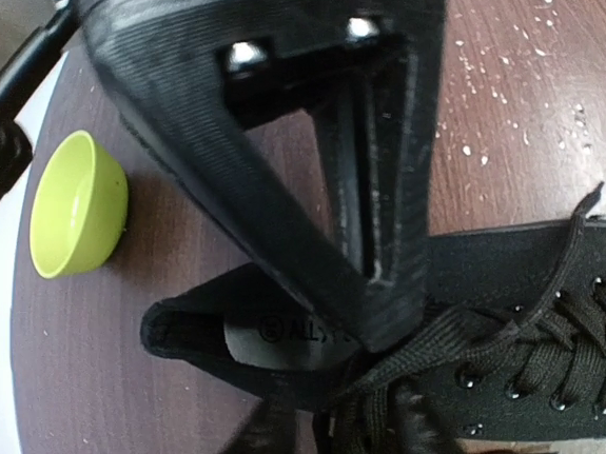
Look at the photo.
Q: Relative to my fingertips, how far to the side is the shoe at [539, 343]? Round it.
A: That's 2 in right.
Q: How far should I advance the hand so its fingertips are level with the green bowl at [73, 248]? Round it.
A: About 4 in along the axis.
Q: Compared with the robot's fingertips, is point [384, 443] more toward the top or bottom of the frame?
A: Point [384, 443] is closer to the bottom edge than the robot's fingertips.
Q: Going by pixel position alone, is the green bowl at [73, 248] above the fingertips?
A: Yes.
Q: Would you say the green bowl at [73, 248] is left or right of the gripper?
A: Left, no doubt.
